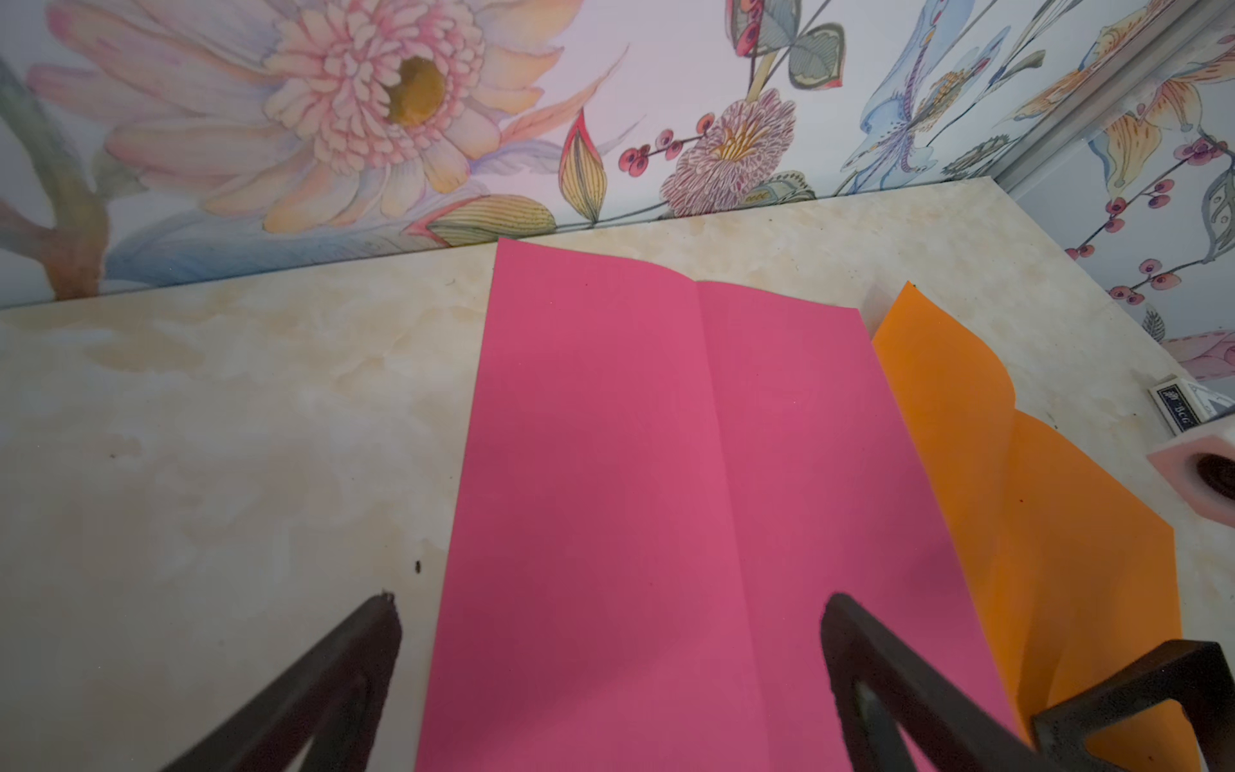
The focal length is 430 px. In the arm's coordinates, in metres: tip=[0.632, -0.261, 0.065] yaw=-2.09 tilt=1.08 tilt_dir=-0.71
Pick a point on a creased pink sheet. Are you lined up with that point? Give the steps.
Creased pink sheet: at (669, 502)
Where the gripper would land if lowered vertically: (560, 638)
Gap right in the picture ~ 0.040 m
Gap up in the picture ~ 0.043 m
Picture right, in the arm's axes = (cos(yaw), sin(yaw)) = (cos(-2.09), sin(-2.09)) = (-0.496, -0.868)
Picture up, in the arm's axes = (-sin(yaw), cos(yaw)) = (0.868, -0.496)
Move = gap right * picture right + gap up * picture up = 0.040 * (-0.496, -0.868) + 0.043 * (0.868, -0.496) = (0.017, -0.056) m
New position = tip + move = (0.632, -0.261) + (0.017, -0.056) = (0.649, -0.317) m
Length of the move = sqrt(0.017**2 + (-0.056)**2) = 0.059 m
Lined up (within 0.02 m)? 0.059 >= 0.02, so no
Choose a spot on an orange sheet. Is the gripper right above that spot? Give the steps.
Orange sheet: at (1068, 535)
Where the gripper would land if lowered vertically: (560, 638)
Gap right in the picture ~ 0.272 m
Gap up in the picture ~ 0.047 m
Picture right, in the arm's axes = (cos(yaw), sin(yaw)) = (cos(-2.09), sin(-2.09)) = (-0.496, -0.868)
Picture up, in the arm's axes = (-sin(yaw), cos(yaw)) = (0.868, -0.496)
Move = gap right * picture right + gap up * picture up = 0.272 * (-0.496, -0.868) + 0.047 * (0.868, -0.496) = (-0.094, -0.259) m
New position = tip + move = (0.632, -0.261) + (-0.094, -0.259) = (0.538, -0.520) m
Length of the move = sqrt((-0.094)**2 + (-0.259)**2) = 0.276 m
Lined up (within 0.02 m)? 0.276 >= 0.02, so no
